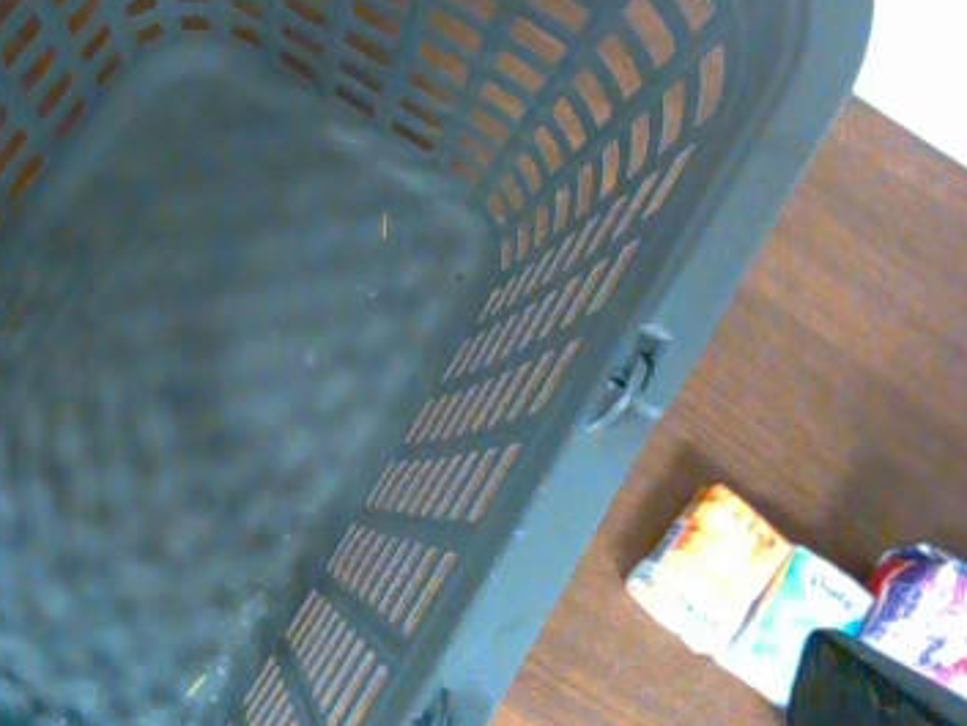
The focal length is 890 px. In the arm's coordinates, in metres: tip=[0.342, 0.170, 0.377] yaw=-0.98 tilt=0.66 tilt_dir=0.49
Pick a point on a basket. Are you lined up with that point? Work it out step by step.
Basket: at (165, 398)
Where the gripper would land if it went straight down: (298, 581)
Offset right in the picture ≈ -0.071 m
Offset up in the picture ≈ 0.093 m
Picture right, in the arm's axes = (cos(yaw), sin(yaw)) = (cos(-0.98), sin(-0.98)) = (0.557, -0.830)
Picture up, in the arm's axes = (-sin(yaw), cos(yaw)) = (0.830, 0.557)
Move = offset right * picture right + offset up * picture up = -0.071 * (0.557, -0.830) + 0.093 * (0.830, 0.557) = (0.038, 0.111) m
Target = tip + move = (0.342, 0.170) + (0.038, 0.111) = (0.380, 0.281) m
Distance to move = sqrt(0.038^2 + 0.111^2) = 0.117 m
Lined up (within 0.02 m)? 0.117 >= 0.02, so no
